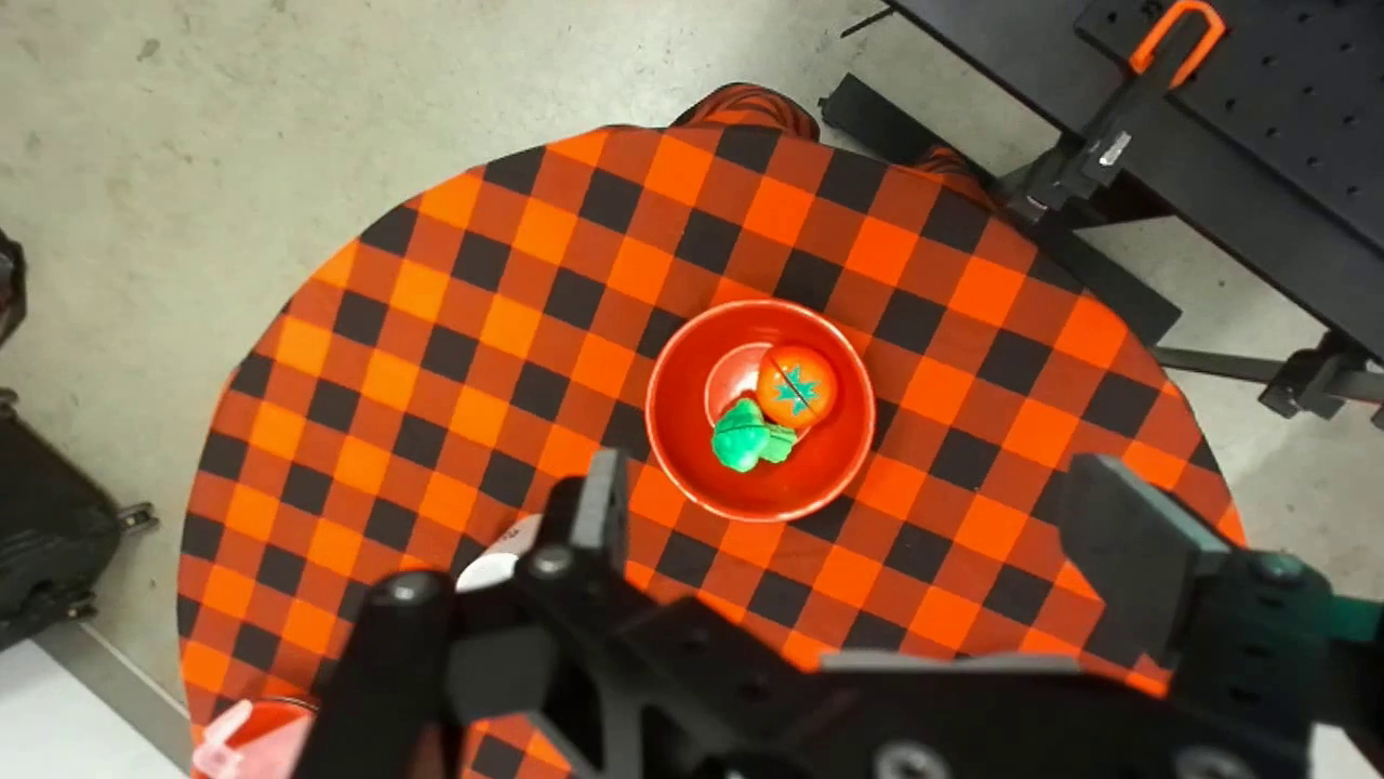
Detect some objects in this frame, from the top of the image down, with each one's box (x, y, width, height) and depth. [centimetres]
black metal table: [823, 0, 561, 417], 43.7 cm
checkered tablecloth: [177, 126, 1063, 600], 66.6 cm
red bowl: [646, 300, 230, 221], 61.2 cm
toy tomato: [756, 346, 81, 84], 57.1 cm
green toy vegetable: [711, 398, 86, 75], 57.9 cm
red container: [190, 698, 126, 81], 70.5 cm

